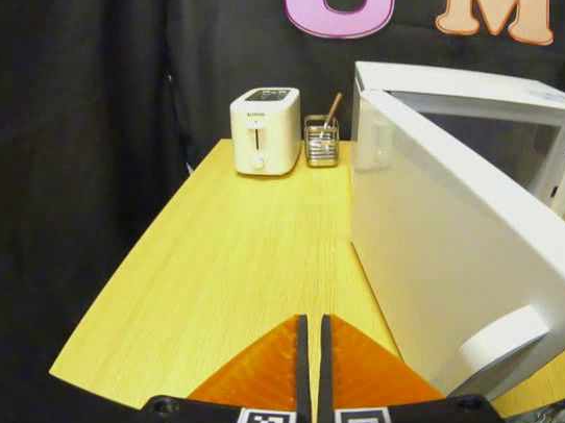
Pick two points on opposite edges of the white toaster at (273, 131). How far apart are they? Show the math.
Physical size ≈ 13.0 cm
Opposite edges: (231, 133), (299, 130)
Size in the image = sqrt((299 - 231)^2 + (133 - 130)^2) = 68 px
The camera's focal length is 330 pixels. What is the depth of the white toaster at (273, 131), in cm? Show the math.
Depth = focal length * physical size / size in the image = 330 * 13.0 / 68 = 63.1 cm
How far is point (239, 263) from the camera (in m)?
0.422
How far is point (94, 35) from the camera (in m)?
0.504
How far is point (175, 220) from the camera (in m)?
0.505
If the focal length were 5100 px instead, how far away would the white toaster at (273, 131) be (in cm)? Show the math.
Depth = focal length * physical size / size in the image = 5100 * 13.0 / 68 = 975.0 cm
